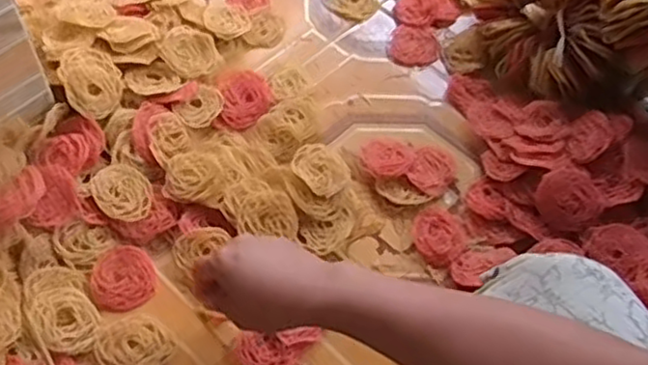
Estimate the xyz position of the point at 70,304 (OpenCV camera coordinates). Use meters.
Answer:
(-0.231, 0.111, 0.632)

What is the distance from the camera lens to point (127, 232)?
0.685 metres

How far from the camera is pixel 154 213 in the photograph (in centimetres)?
69.5

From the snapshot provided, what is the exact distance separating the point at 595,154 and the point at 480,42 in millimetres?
206

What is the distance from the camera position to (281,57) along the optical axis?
0.836 m

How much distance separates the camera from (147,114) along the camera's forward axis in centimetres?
73.4

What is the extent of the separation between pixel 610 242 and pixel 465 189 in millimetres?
150

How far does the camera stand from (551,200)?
697 mm

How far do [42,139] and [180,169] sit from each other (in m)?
0.142

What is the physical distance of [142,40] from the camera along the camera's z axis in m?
0.780

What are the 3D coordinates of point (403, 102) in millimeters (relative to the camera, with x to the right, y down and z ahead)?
(90, -91, 811)

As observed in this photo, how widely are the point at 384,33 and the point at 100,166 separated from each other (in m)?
0.376

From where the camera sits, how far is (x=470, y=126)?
0.782m

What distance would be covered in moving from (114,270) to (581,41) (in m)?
0.537

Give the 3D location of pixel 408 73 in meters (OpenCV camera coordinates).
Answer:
(0.099, -0.127, 0.832)

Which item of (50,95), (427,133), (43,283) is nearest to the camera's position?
(43,283)

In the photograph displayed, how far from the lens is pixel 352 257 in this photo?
702 mm

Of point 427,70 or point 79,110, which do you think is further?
point 427,70

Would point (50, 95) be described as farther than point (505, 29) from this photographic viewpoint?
No

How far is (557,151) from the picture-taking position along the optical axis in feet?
2.362

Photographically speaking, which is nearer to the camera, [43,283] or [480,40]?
[43,283]

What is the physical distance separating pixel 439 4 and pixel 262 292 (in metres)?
0.500

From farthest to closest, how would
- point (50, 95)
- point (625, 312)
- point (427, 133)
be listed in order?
point (427, 133)
point (50, 95)
point (625, 312)
